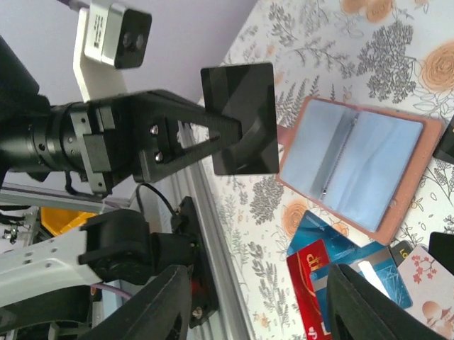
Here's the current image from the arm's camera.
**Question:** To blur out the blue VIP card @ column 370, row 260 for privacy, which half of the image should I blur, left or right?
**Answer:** Right

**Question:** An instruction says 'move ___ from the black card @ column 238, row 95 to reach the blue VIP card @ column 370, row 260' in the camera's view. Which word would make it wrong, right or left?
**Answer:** Left

